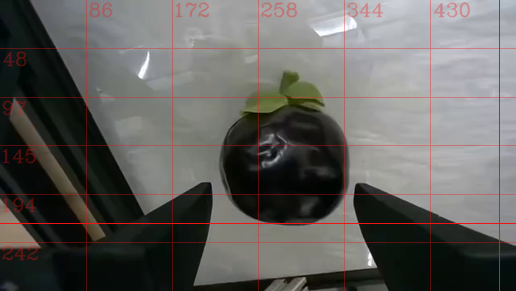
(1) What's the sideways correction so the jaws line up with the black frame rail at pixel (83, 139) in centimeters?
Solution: 12.3 left
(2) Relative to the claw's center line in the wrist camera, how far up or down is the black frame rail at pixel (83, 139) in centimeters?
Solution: 0.4 up
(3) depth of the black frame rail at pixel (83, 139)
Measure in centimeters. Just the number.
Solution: 16.5
